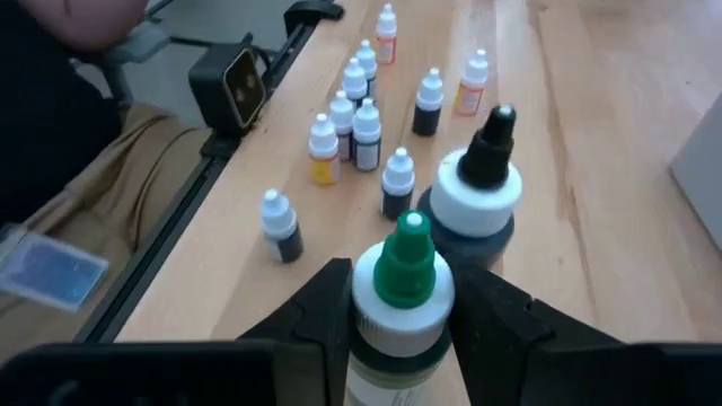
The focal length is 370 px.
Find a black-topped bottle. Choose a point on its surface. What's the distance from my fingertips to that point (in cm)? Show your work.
Where the fingertips would meet: at (398, 267), depth ≈ 10.9 cm
Black-topped bottle: at (467, 203), depth ≈ 11.1 cm
Forward = object depth - fingertip depth = 11.1 - 10.9 = 0.2 cm
Right of the fingertips ≈ 2.1 cm
Down from the fingertips ≈ -1.9 cm
Total distance = √(forward² + right² + down²) = √(0.2² + 2.1² + (-1.9)²) = 2.8 cm
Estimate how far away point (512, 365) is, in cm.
6.6
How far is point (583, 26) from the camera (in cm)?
38.8
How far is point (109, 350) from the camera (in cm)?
3.6
